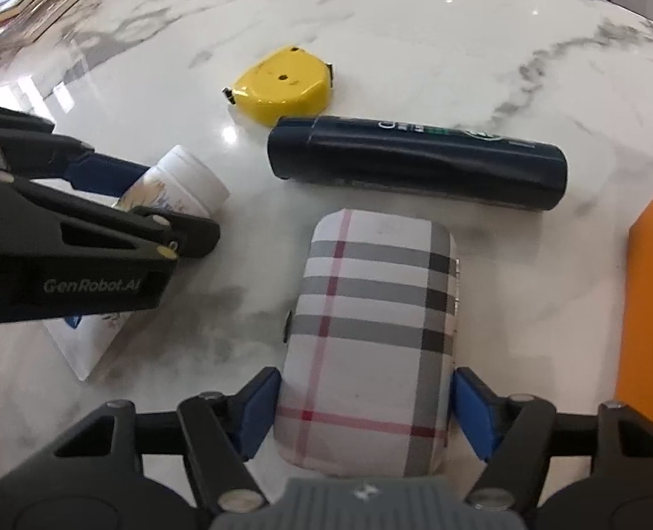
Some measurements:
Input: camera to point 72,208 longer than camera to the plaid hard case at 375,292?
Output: no
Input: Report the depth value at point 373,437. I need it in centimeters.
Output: 12.7 centimeters
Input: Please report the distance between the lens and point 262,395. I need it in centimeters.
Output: 12.6 centimeters
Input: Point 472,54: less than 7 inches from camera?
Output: no
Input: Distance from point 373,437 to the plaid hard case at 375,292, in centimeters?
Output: 5.0 centimeters
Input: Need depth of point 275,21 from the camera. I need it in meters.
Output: 0.286 meters
